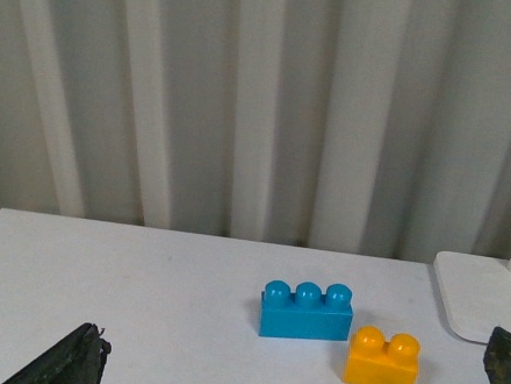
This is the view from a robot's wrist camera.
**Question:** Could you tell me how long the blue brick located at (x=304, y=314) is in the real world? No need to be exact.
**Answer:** 10 cm

